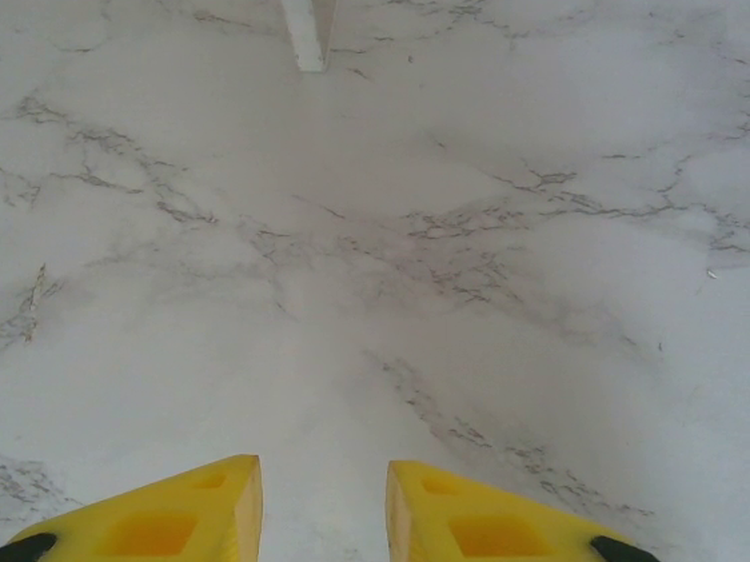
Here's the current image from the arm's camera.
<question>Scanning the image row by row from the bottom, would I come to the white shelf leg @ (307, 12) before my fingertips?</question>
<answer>No</answer>
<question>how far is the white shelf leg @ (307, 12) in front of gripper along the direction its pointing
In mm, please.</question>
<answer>161 mm</answer>
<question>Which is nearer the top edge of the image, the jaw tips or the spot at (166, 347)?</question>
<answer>The spot at (166, 347)</answer>
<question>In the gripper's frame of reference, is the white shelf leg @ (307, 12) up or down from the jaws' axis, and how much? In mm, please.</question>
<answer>Up by 83 mm</answer>
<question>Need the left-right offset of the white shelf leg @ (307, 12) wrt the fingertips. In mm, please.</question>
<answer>Left by 8 mm</answer>
